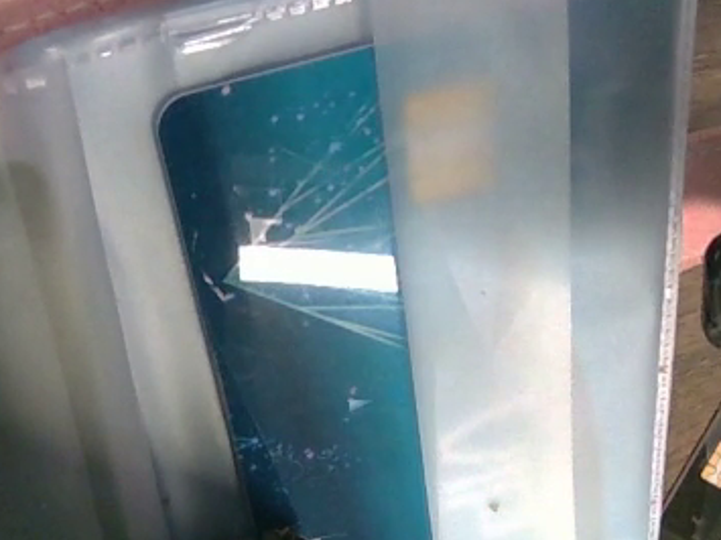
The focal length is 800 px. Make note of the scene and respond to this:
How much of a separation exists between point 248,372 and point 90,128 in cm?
2.9

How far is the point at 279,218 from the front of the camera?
74 millimetres

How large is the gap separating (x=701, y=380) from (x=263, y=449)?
0.320 ft

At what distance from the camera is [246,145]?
0.070 m

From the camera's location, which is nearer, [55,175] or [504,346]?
[55,175]

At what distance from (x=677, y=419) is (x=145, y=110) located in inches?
4.74

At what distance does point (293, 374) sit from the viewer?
0.082 m

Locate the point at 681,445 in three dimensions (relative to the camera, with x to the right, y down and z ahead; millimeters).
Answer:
(59, 33, 154)

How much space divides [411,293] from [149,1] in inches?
1.51

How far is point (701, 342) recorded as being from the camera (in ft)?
0.481

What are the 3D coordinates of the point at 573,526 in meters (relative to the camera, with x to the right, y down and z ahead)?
(0.027, 0.034, 0.107)

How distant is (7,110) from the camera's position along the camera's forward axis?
61mm

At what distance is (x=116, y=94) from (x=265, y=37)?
0.013m

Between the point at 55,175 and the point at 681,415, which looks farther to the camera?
the point at 681,415

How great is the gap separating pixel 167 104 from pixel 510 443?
5.8cm

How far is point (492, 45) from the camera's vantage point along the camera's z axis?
0.075m

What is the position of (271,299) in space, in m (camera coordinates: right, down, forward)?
(-0.009, 0.003, 0.078)

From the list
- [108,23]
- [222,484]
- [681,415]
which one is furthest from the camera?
[681,415]

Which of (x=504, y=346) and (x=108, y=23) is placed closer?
(x=108, y=23)

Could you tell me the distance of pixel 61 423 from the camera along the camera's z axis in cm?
7.2

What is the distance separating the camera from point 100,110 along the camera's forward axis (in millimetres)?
64

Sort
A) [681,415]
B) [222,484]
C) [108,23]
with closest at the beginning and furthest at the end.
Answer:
[108,23] < [222,484] < [681,415]

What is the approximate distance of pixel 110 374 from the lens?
0.073 m
